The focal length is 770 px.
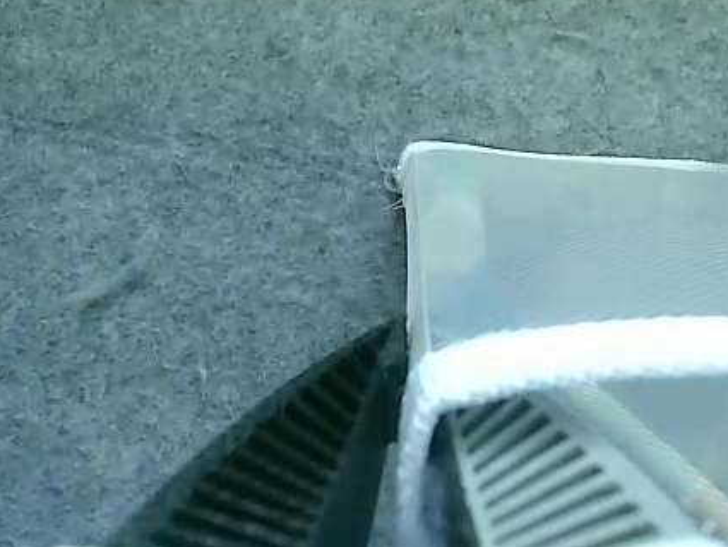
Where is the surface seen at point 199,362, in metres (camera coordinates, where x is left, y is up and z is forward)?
(0.061, -0.033, 0.299)

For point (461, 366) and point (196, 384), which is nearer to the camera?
point (461, 366)

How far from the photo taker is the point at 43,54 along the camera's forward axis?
306 millimetres

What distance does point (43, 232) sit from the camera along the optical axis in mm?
304

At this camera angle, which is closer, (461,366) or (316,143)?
(461,366)

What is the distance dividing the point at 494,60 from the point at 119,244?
0.160 meters

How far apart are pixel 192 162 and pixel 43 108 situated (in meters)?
0.060

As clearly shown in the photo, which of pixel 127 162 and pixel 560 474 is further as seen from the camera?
pixel 127 162

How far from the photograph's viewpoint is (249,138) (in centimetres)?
30.0

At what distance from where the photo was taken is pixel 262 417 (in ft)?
0.374

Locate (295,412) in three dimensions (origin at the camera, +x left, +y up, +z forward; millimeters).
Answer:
(10, -20, 115)

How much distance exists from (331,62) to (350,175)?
4.5 cm

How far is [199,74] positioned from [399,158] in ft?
0.274

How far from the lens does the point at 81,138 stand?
0.304m

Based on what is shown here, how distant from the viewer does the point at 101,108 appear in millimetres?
303

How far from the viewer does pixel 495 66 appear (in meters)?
0.294

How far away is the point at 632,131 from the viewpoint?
29.0 cm

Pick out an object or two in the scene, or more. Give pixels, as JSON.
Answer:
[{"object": "pouch", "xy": [656, 246]}]
